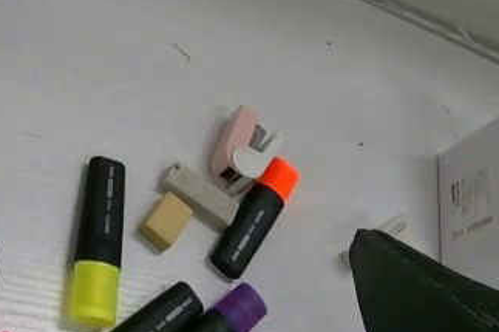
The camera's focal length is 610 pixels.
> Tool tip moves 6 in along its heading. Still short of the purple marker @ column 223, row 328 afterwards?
No.
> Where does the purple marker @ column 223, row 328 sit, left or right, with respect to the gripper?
Hmm, right.
